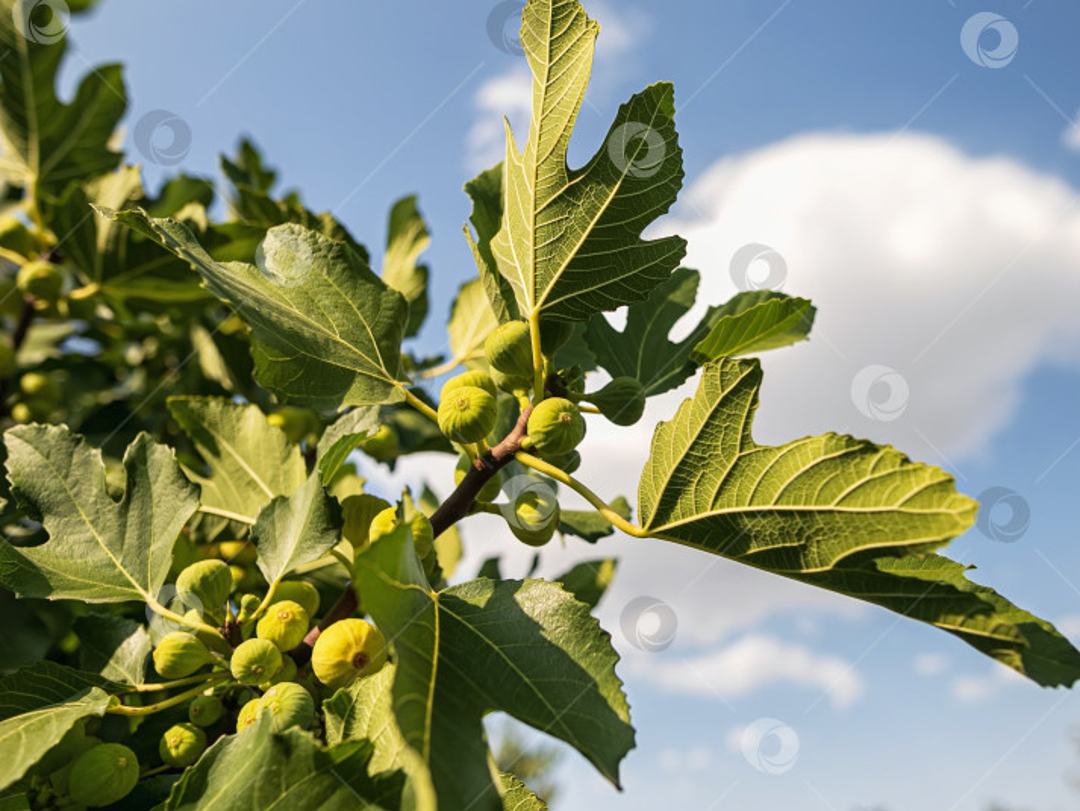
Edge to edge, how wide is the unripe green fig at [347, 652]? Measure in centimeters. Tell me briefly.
The unripe green fig at [347, 652] is approximately 2.9 centimeters in width.
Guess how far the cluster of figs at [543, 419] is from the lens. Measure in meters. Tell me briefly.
The camera sees the cluster of figs at [543, 419] at a depth of 0.413 meters.
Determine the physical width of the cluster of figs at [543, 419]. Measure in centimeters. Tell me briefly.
The breadth of the cluster of figs at [543, 419] is about 7.9 centimeters.
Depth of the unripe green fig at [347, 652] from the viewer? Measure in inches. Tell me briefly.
The unripe green fig at [347, 652] appears at a camera distance of 15.7 inches.
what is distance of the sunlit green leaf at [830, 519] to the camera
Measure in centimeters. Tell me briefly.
The distance between the lens and the sunlit green leaf at [830, 519] is 37.7 centimeters.
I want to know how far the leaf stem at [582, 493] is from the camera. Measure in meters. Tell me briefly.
The leaf stem at [582, 493] lies at roughly 0.416 meters from the camera.
